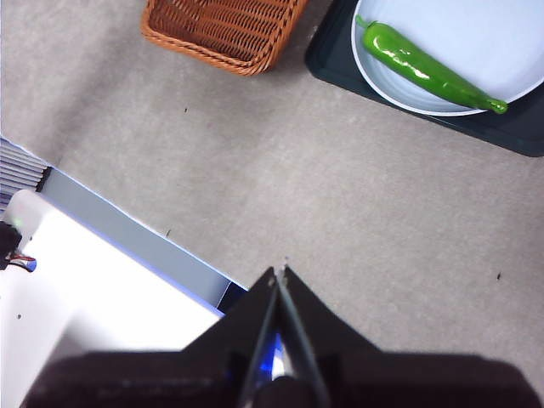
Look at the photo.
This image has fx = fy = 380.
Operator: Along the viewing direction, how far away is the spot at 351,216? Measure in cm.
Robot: Approx. 38.8 cm
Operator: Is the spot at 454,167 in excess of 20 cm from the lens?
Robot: Yes
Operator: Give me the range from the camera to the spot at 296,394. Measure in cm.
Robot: Approx. 6.8 cm
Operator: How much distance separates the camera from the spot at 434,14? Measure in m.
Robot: Approx. 0.392 m
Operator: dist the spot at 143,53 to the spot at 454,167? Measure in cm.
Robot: Approx. 43.0 cm
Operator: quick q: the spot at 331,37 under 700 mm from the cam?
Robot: Yes
